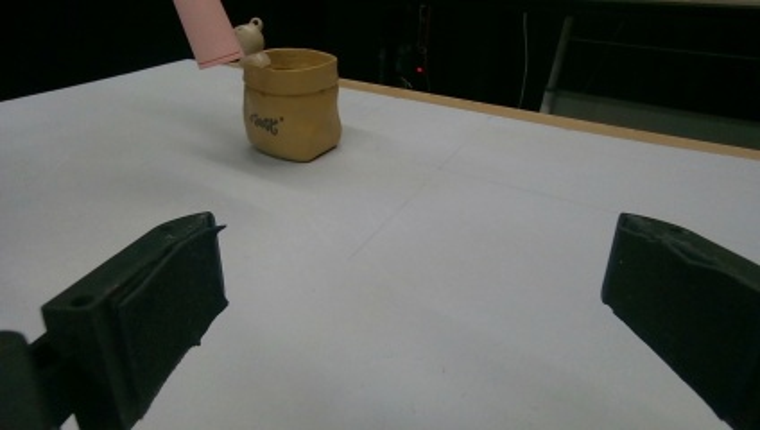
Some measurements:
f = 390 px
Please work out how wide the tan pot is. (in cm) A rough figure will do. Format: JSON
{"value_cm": 8}
